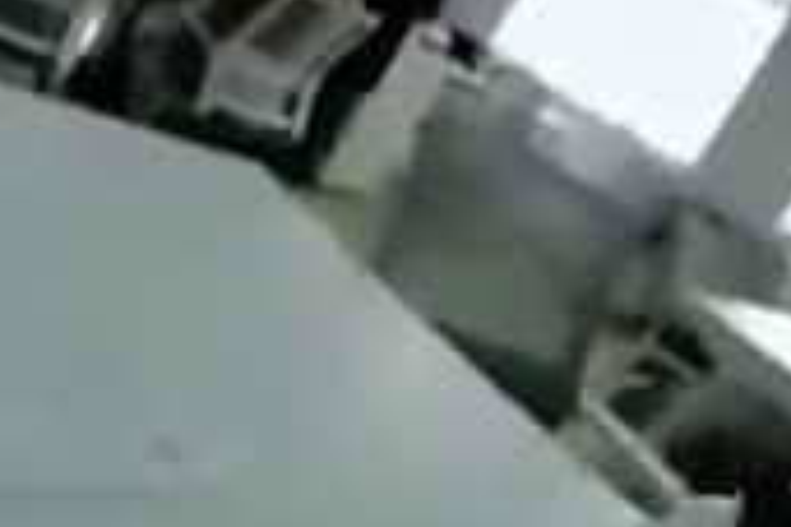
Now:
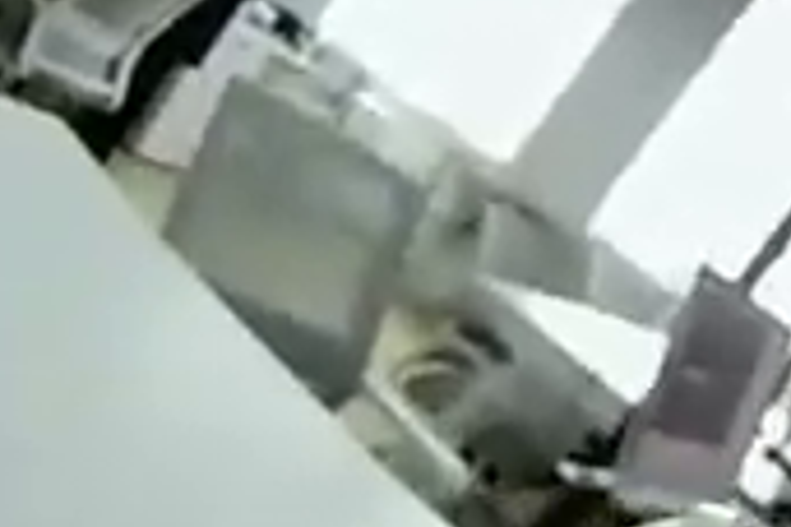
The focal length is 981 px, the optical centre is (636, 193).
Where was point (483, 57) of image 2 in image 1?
[660, 65]
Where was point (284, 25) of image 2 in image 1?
[459, 47]
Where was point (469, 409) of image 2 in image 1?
[676, 420]
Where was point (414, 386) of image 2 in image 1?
[619, 401]
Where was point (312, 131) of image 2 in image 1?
[513, 159]
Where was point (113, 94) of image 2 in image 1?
[293, 127]
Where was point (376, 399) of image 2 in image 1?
[593, 420]
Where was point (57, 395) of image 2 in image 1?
[297, 450]
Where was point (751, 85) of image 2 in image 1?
out of view
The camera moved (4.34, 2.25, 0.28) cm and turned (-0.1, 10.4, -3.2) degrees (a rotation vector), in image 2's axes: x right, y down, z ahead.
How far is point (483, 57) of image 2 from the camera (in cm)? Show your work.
Same point in image 1: (660, 65)
Lens distortion: small
Without the rotation = (660, 65) rotated by (0.1, -10.4, 3.2) degrees = (488, 58)
Shift in x = 488 - 483 = 5 px, too small to triangulate
Depth by eye ~ 534.8 cm
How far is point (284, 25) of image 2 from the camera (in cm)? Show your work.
Same point in image 1: (459, 47)
Lens distortion: too large to triangulate
Depth by eye ~ 437.9 cm
